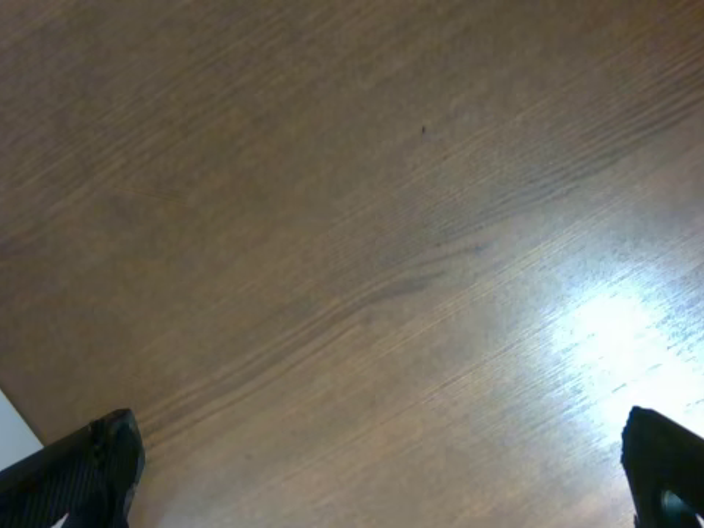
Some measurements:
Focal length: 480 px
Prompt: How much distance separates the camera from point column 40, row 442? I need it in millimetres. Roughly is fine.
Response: Close to 348 millimeters.

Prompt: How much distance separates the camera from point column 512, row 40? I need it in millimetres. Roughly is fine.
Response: Close to 309 millimeters.

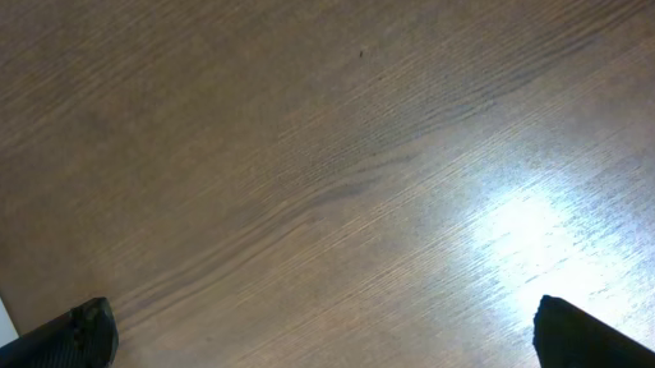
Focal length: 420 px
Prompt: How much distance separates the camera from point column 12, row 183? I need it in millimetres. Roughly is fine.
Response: Close to 313 millimeters.

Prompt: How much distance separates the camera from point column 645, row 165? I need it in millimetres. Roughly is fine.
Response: Close to 356 millimeters.

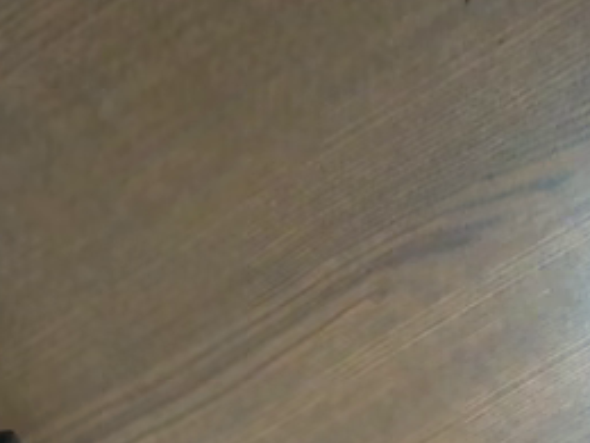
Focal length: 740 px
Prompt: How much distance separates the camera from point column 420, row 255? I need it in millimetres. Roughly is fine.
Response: Close to 332 millimeters.

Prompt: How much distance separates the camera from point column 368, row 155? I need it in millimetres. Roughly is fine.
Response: Close to 325 millimeters.

